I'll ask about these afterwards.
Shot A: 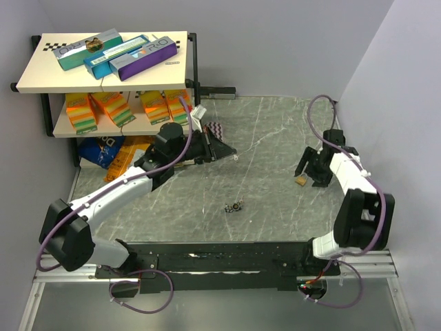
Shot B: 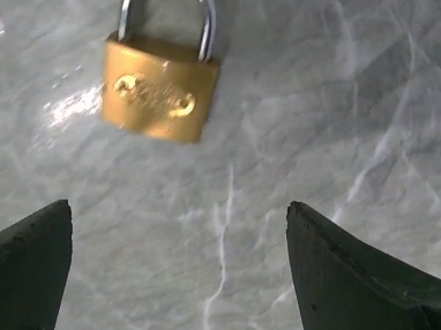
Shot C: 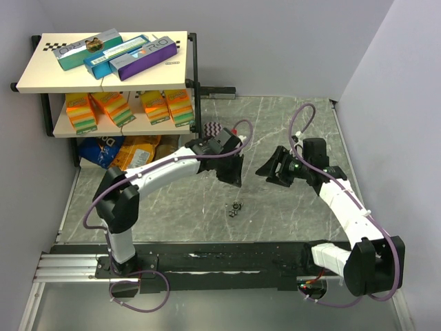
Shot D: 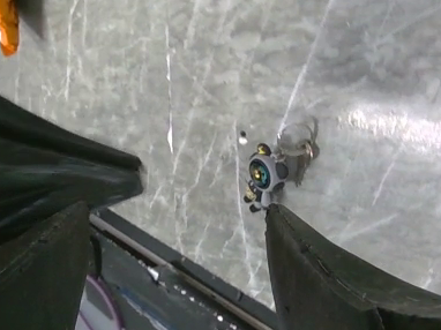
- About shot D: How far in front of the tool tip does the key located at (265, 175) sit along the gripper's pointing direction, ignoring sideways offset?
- About 10.1 centimeters.
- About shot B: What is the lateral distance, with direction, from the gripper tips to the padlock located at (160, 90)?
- For the padlock located at (160, 90): 0.6 centimeters left.
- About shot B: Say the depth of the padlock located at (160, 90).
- About 15.0 centimeters from the camera.
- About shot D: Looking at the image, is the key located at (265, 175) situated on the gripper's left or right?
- Right, that's it.
